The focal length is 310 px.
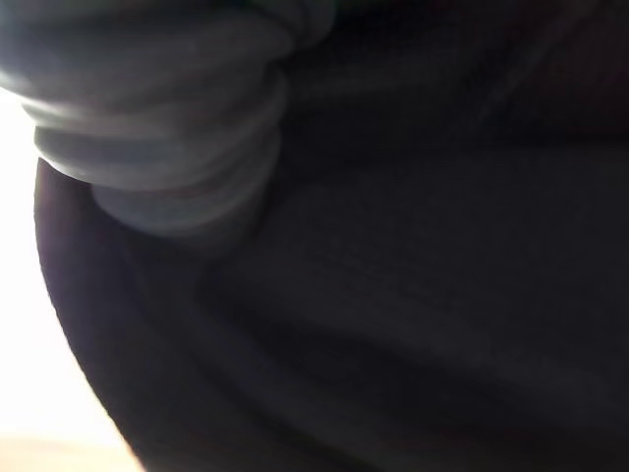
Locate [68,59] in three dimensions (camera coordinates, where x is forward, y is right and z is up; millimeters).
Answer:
(52, -40, 32)

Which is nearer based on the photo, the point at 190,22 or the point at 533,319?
the point at 190,22

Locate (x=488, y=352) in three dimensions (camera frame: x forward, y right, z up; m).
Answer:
(0.075, 0.045, -0.025)

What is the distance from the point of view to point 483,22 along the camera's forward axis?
0.07 metres

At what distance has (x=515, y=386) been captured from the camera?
7.3 cm

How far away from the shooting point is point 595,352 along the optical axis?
68 mm

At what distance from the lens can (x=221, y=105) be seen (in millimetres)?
63

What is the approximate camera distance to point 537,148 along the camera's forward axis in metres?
0.08

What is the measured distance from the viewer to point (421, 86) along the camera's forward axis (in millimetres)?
79

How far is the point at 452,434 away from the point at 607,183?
69 mm

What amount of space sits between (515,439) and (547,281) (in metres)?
0.04

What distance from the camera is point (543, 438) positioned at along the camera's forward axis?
0.07 meters

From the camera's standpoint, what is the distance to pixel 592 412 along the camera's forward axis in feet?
0.22

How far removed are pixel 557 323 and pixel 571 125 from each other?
1.94 inches

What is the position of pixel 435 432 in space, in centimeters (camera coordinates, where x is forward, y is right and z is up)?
(7.5, 3.3, -4.4)

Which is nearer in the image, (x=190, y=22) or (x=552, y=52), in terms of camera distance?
(x=190, y=22)

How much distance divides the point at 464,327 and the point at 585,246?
32mm

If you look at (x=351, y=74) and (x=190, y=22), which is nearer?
(x=190, y=22)

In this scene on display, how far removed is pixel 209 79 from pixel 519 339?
8.9 cm

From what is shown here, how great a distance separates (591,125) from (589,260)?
34 millimetres

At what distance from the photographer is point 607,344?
67mm
